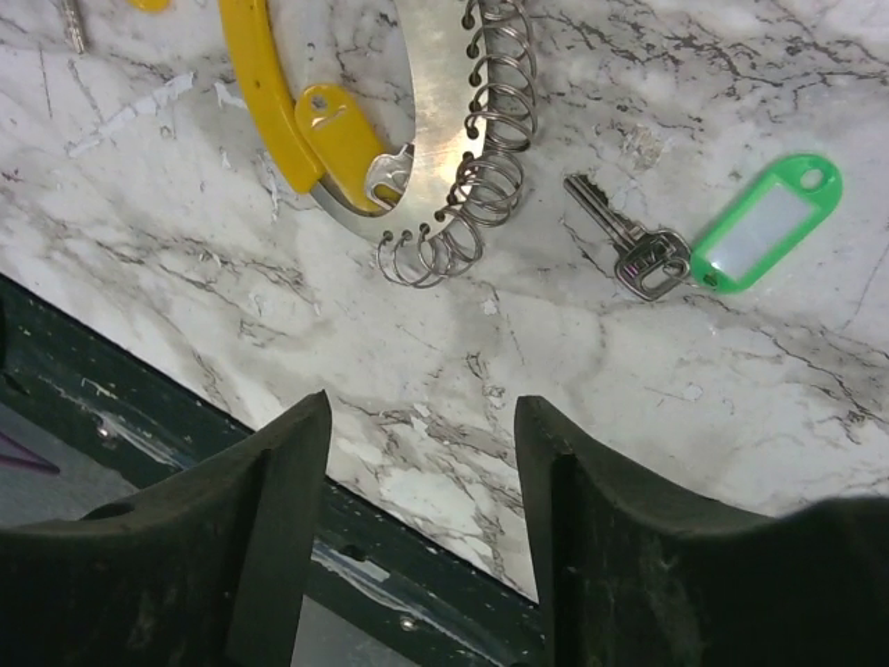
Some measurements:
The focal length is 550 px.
so is the green tag at (798, 191) left of the tool tip or what No.
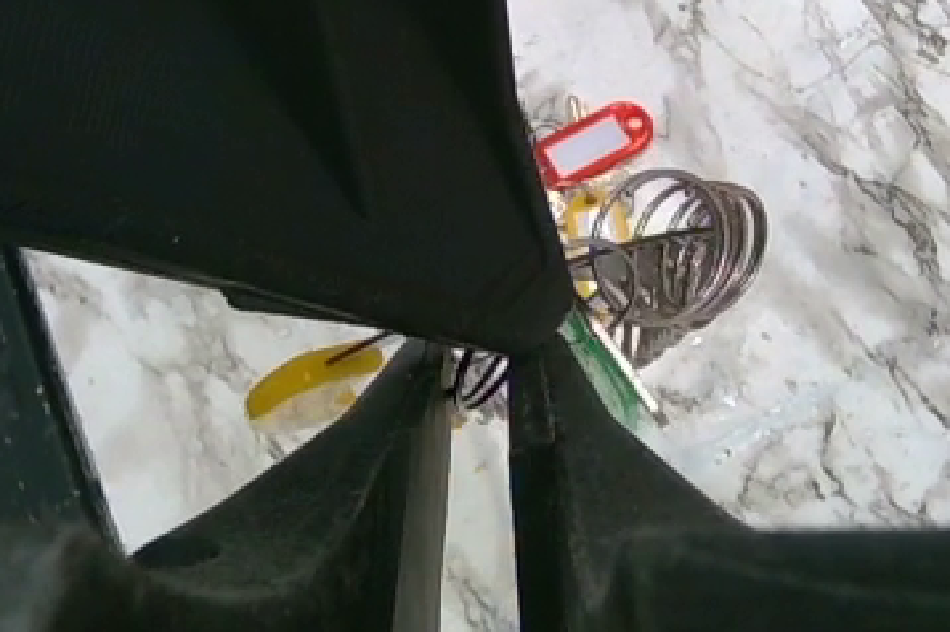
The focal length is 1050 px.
so is the red-tagged key at (611, 134) left of the tool tip or what No.
